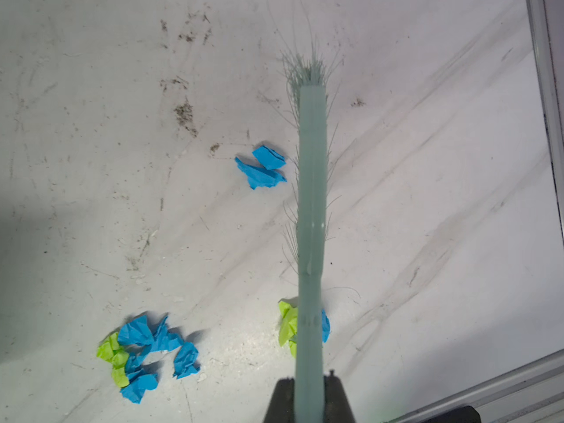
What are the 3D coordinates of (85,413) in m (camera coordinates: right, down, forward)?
(-0.174, 0.169, 0.273)

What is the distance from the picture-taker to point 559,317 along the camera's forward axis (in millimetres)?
301

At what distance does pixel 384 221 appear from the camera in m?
0.283

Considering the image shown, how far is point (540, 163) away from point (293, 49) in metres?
0.275

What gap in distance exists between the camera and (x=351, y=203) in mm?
280

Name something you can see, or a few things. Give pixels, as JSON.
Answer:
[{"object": "brush", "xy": [311, 197]}]

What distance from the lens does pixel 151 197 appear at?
10.59 inches

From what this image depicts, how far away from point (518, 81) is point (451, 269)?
191mm

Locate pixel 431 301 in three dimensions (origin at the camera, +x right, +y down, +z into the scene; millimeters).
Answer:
(154, 87, 290)

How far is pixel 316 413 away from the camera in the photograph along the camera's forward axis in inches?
2.84

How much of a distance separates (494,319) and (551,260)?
88 mm

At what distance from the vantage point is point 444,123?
11.15 inches

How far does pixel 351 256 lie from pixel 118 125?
0.232 metres

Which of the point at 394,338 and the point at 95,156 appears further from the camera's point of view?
the point at 394,338

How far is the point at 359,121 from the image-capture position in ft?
0.911

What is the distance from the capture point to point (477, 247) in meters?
0.291

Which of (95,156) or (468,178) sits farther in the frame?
(468,178)
